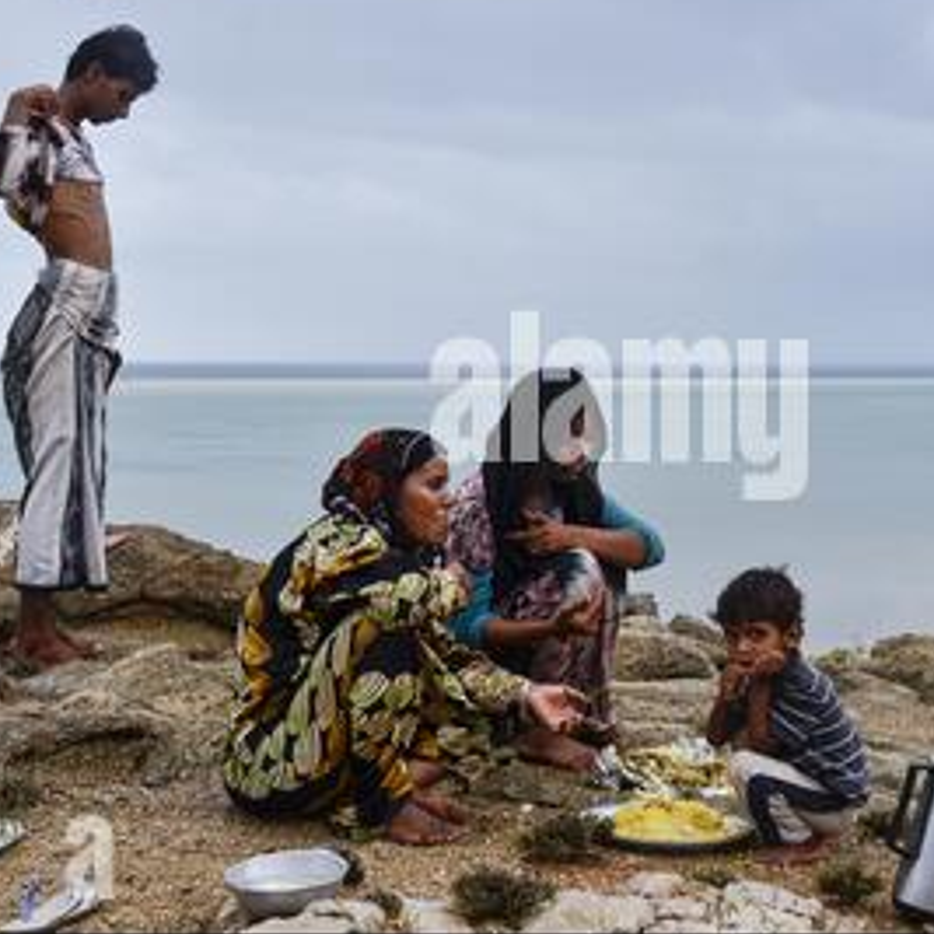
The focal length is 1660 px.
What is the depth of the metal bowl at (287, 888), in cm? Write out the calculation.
Endpoints: (227, 889), (350, 868)
Real size ≈ 38.6 cm
Size in the image = √((350 - 227)² + (889 - 868)²) = 125 px
Distance from the camera = focal length · real size / size in the image = 1660 · 38.6 / 125 = 512.6 cm
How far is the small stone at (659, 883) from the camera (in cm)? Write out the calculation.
Endpoints: (624, 887), (687, 884)
Real size ≈ 20.5 cm
Size in the image = √((687 - 624)² + (887 - 884)²) = 63 px
Distance from the camera = focal length · real size / size in the image = 1660 · 20.5 / 63 = 540.2 cm
